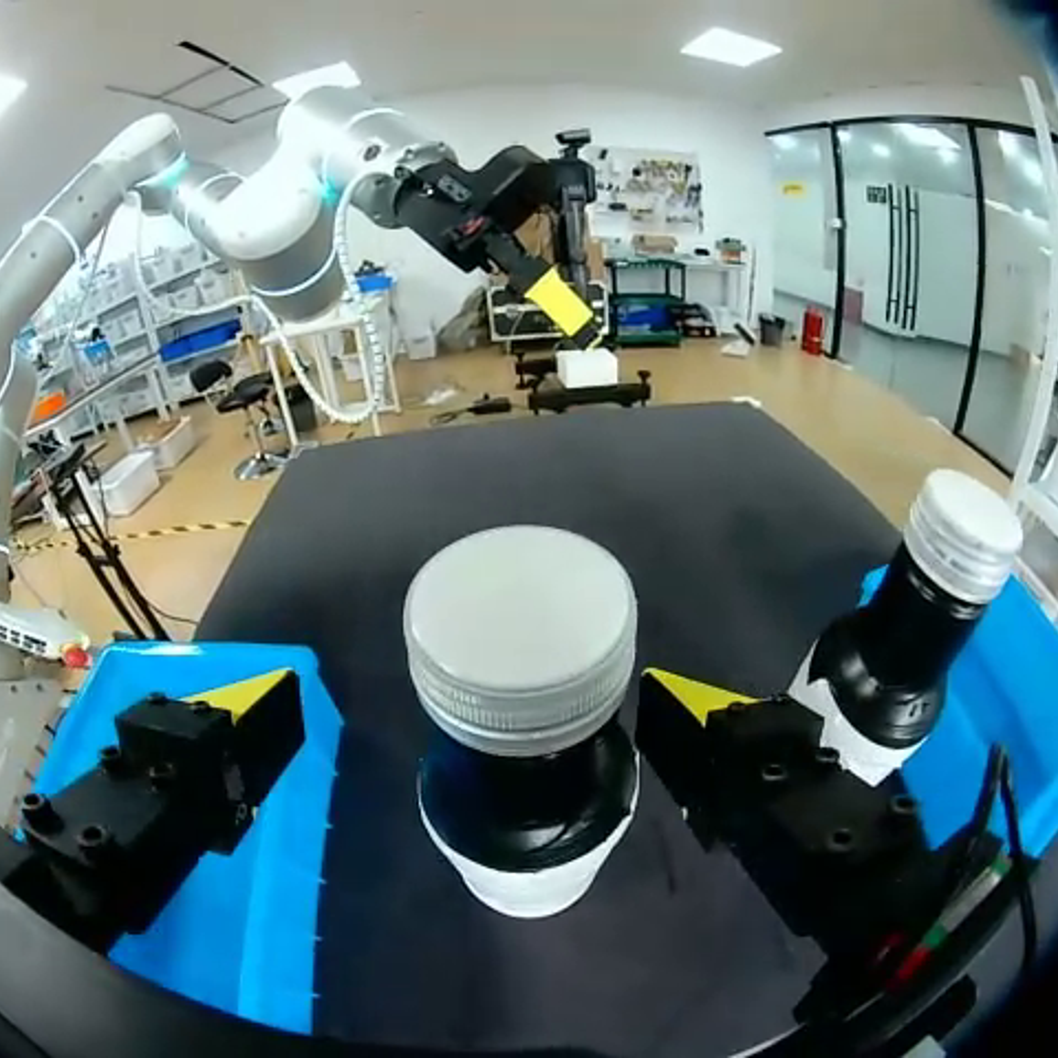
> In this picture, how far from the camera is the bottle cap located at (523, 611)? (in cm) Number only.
7.3
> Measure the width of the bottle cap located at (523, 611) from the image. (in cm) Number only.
3.6
